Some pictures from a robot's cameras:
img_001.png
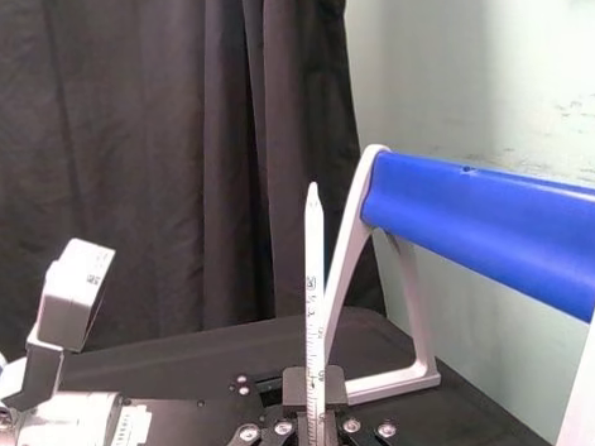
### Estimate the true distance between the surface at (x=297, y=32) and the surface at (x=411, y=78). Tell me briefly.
Straight line: 312 mm.

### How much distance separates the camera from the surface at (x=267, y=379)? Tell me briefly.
Somewhere near 374 mm.

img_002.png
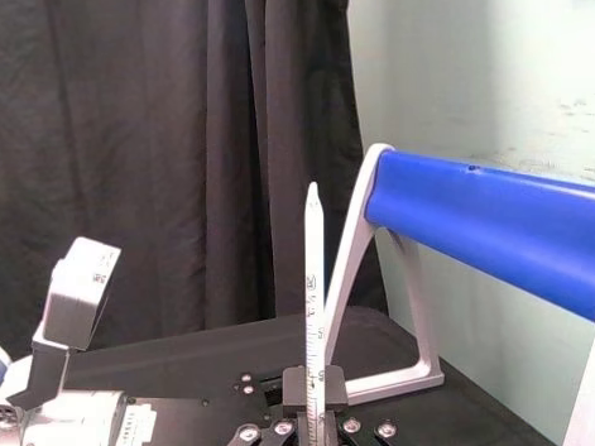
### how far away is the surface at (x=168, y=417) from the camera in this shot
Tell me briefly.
Depth: 325 mm.

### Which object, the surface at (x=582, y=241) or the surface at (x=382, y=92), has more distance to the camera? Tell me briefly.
The surface at (x=382, y=92) is deeper.

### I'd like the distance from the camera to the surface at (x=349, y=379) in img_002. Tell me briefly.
Depth: 589 mm.

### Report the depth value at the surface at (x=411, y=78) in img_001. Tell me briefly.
About 1062 mm.

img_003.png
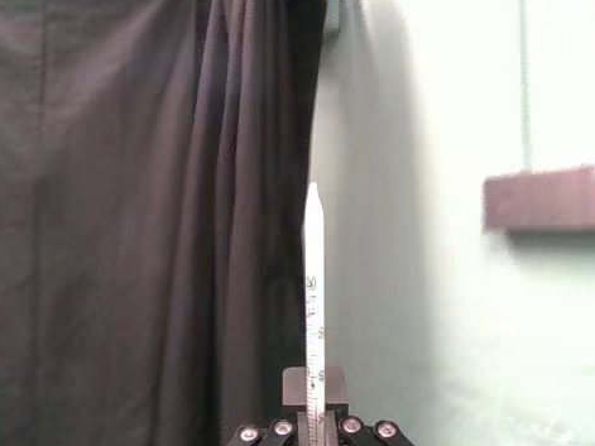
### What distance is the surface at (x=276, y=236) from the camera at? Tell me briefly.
Looks like 1060 mm.

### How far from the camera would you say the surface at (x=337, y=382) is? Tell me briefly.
I'd estimate 158 mm.

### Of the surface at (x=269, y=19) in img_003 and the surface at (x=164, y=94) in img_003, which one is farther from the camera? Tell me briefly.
The surface at (x=164, y=94) in img_003, I'd say.

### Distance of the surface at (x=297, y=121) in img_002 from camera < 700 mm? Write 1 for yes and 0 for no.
0

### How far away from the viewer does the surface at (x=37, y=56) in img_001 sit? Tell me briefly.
Maybe 1077 mm.

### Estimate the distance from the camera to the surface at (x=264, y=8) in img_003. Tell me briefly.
Close to 1036 mm.

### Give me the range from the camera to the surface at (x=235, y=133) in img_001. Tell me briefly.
990 mm from the camera.

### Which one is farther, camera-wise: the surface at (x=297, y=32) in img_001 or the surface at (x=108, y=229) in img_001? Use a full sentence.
The surface at (x=108, y=229) in img_001 is the more distant one.

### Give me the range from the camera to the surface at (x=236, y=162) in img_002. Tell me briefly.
998 mm or so.

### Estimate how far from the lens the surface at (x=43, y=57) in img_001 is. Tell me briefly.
I'd estimate 1078 mm.

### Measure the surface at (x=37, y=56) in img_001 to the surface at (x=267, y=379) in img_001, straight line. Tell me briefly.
I get 1024 mm.

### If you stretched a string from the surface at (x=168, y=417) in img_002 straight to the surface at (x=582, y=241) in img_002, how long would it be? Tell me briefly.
Around 270 mm.

